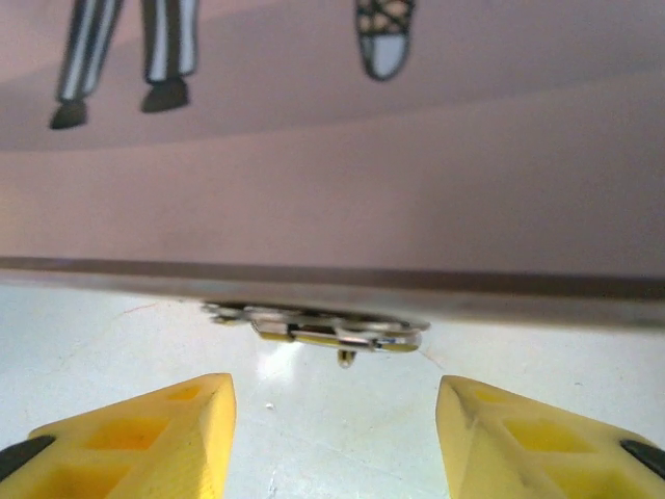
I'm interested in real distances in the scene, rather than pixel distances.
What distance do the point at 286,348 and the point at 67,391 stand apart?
0.337ft

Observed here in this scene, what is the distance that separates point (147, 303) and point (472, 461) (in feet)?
0.41

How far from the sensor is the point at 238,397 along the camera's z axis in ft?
0.44

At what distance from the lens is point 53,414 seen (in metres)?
0.17

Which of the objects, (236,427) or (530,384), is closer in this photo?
(530,384)

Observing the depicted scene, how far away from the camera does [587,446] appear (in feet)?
0.21

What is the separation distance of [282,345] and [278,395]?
1.6 centimetres

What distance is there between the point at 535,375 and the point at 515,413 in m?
0.03

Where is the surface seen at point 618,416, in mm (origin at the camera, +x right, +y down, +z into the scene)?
(67, 39, 95)

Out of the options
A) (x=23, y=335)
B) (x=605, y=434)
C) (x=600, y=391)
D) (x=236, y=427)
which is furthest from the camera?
(x=23, y=335)

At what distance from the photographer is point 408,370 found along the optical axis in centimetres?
11.4

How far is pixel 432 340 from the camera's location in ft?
0.37

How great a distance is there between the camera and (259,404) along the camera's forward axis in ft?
0.43

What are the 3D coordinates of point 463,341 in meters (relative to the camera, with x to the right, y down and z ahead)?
(0.036, 0.025, 0.109)

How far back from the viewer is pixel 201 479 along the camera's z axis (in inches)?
2.86

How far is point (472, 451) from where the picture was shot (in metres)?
0.07

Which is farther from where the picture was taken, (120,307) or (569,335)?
(120,307)
